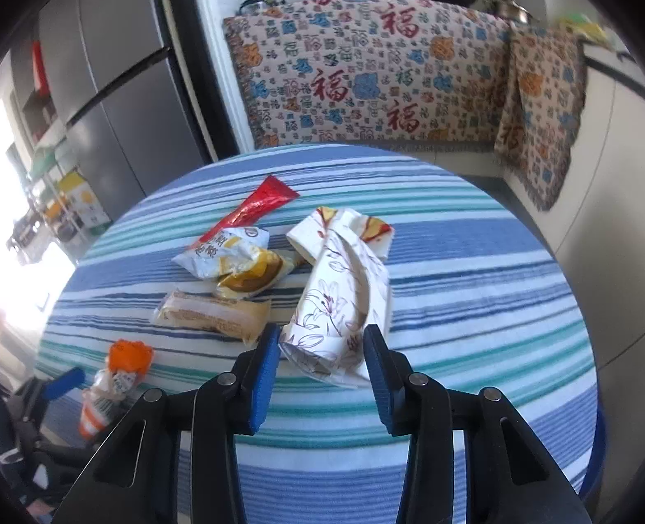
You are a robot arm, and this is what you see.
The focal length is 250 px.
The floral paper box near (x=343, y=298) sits 14 cm from the camera.
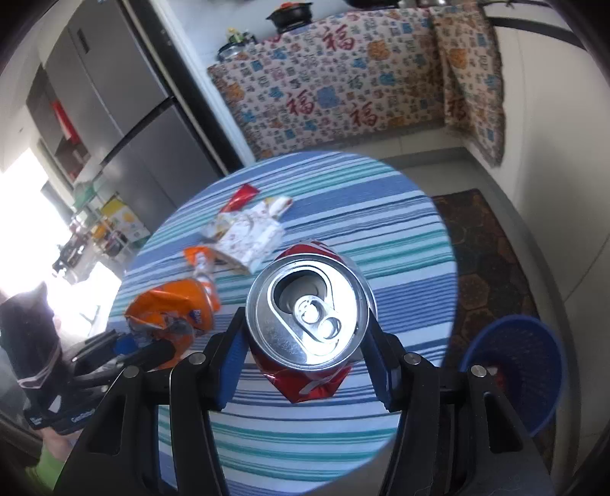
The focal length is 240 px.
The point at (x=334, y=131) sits 90 cm from the camera.
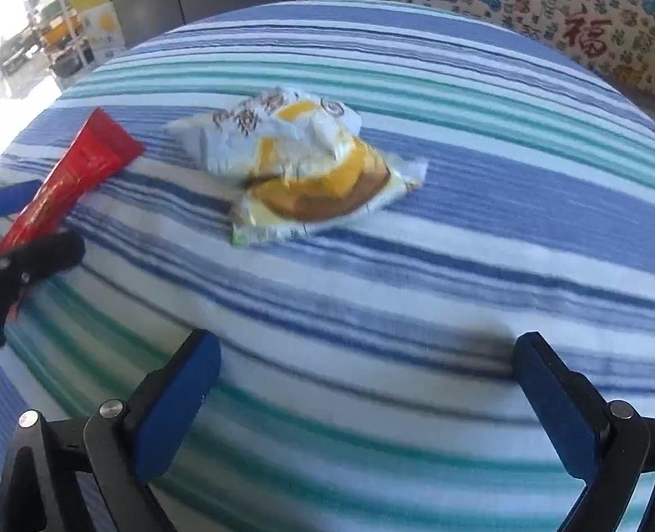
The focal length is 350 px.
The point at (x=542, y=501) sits 8 cm from the camera.
